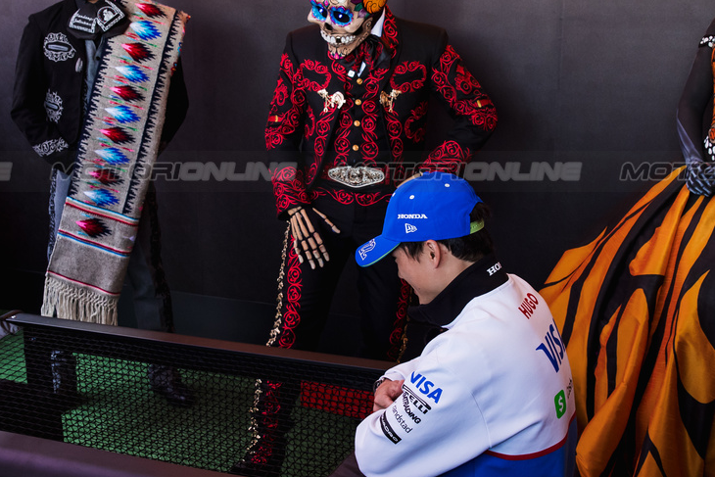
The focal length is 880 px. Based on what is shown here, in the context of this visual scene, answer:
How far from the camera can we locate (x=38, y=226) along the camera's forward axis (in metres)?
3.79

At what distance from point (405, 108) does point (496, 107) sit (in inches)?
19.9

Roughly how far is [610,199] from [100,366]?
178 centimetres

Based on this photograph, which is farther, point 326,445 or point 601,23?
point 601,23

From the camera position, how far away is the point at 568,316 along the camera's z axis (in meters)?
2.45

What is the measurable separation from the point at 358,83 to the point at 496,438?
1.42m

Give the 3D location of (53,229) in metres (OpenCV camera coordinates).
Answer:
(-1.09, -0.03, 3.10)

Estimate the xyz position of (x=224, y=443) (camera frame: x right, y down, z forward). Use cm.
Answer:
(-32, 49, 213)

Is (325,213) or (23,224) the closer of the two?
(325,213)

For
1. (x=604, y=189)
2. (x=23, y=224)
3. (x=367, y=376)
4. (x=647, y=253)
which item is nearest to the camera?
(x=367, y=376)

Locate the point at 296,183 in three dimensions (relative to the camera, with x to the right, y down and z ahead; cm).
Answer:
(-18, -16, 259)

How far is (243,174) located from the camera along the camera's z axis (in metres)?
3.38

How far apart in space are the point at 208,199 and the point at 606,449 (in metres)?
1.84

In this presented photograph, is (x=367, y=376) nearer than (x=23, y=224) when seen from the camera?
Yes

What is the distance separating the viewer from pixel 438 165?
254 cm

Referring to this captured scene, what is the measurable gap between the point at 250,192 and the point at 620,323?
1.58m

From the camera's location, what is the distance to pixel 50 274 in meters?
3.01

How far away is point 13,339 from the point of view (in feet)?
6.27

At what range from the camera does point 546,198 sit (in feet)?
9.81

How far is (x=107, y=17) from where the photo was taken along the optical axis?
9.28 feet

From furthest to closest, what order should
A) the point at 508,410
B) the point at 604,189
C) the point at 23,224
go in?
the point at 23,224 > the point at 604,189 > the point at 508,410

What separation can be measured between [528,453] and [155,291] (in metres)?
2.00

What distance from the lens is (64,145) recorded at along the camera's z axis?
9.54ft
